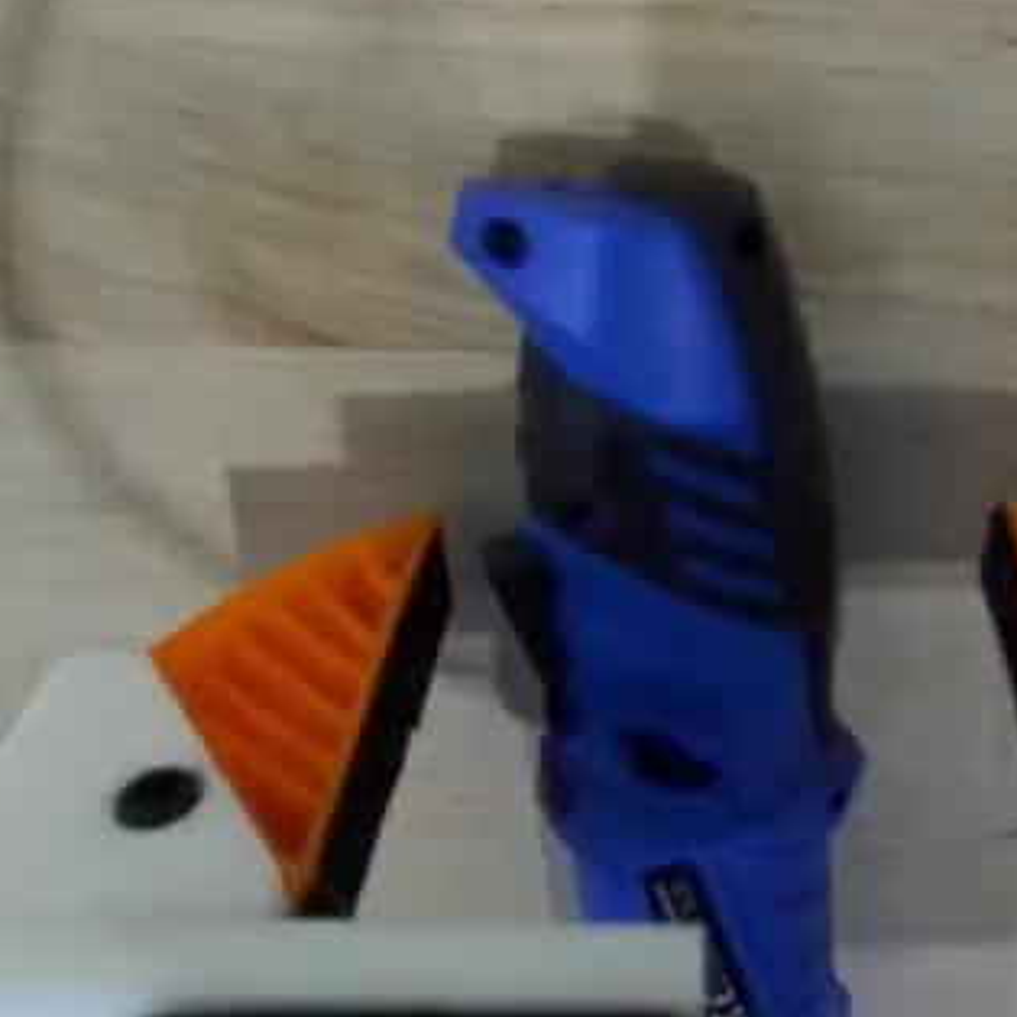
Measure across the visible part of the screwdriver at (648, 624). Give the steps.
Real span ≈ 5.0 cm
Opposite edges: (518, 639), (833, 605)
Span in the image = √((833 - 518)² + (639 - 605)²) = 317 px
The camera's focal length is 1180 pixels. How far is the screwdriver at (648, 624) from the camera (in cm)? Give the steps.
Distance = focal length · real span / span in the image = 1180 · 5.0 / 317 = 18.6 cm
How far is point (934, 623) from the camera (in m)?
0.23
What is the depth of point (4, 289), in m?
0.19
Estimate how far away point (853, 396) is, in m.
0.20
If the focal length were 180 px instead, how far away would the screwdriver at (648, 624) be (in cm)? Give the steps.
Distance = focal length · real span / span in the image = 180 · 5.0 / 317 = 2.8 cm
